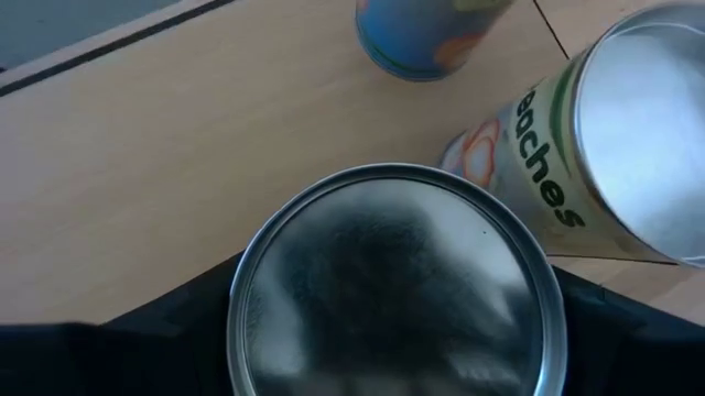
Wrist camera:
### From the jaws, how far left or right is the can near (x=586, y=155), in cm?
Roughly 4.5 cm right.

